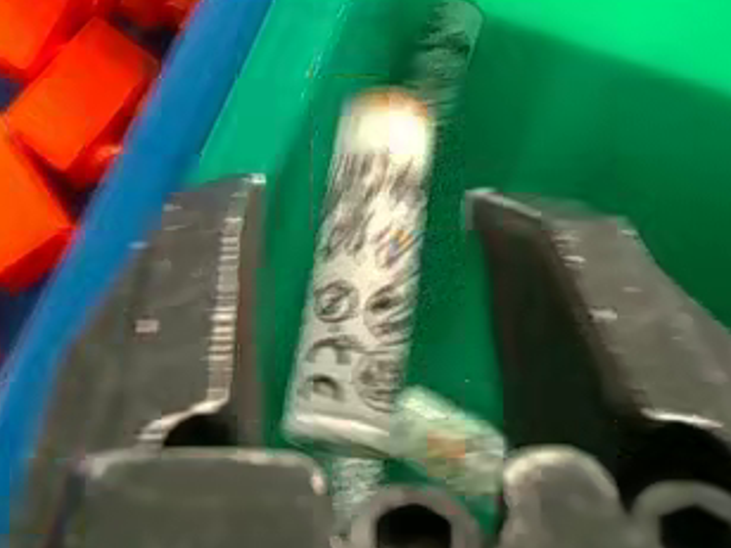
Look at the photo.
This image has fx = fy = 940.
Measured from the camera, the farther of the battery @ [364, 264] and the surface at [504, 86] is the surface at [504, 86].
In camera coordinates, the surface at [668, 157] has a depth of 8.9 inches.
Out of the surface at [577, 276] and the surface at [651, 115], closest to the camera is the surface at [577, 276].
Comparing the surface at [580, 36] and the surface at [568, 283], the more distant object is the surface at [580, 36].
